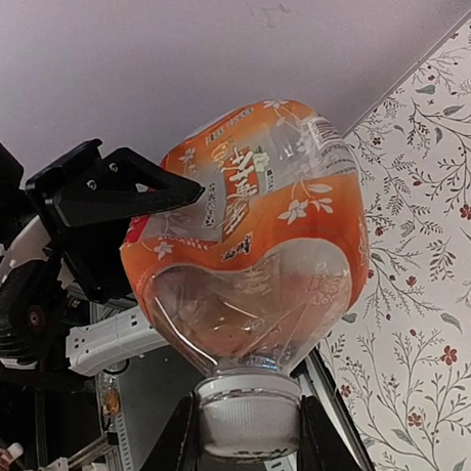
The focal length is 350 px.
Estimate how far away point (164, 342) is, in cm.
41.8
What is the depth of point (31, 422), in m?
2.514
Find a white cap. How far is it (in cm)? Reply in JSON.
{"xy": [249, 409], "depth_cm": 8.1}
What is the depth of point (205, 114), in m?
0.487
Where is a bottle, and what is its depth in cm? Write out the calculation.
Location: (242, 275)
Opposite edges: (156, 328), (365, 236)
Apparent size = √((365 - 156)² + (328 - 236)²) = 228 px
Real size ≈ 8.2 cm
Depth = focal length × real size / apparent size = 350 × 8.2 / 228 = 12.6 cm
